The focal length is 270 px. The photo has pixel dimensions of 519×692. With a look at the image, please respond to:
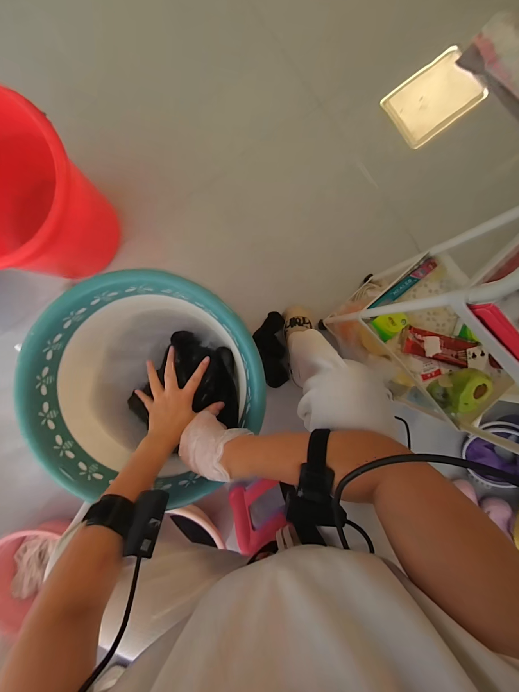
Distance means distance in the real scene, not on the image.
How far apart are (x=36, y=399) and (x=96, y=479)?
159 mm

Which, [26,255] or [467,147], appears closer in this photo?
[26,255]

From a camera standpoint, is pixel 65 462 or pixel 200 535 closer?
pixel 65 462

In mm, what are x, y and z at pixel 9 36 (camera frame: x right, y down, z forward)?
(-1044, -1290, 1140)

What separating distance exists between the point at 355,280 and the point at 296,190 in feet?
1.17

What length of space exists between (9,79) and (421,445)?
223.1 cm

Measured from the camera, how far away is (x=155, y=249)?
108.1 centimetres

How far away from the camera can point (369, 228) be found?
772mm

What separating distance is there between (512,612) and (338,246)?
2.753 ft

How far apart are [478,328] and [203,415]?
0.35 m

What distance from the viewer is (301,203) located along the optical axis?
89.2 cm

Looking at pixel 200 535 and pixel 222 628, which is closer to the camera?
pixel 222 628

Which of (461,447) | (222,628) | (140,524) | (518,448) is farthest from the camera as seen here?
(461,447)

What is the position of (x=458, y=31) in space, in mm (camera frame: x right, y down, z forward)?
(1045, -1654, 1438)

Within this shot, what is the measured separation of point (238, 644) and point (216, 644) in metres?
0.02

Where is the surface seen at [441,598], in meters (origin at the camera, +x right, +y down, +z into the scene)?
(0.123, 0.171, 0.185)

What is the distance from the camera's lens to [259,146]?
90.6 cm

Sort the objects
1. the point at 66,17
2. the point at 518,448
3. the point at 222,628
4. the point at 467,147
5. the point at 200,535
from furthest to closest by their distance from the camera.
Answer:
the point at 66,17
the point at 467,147
the point at 200,535
the point at 518,448
the point at 222,628

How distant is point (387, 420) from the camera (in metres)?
0.35

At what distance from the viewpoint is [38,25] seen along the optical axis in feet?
3.85

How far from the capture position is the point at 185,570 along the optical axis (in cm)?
45.0

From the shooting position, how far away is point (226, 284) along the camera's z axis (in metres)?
1.06

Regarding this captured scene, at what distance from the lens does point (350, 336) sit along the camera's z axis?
0.72 m
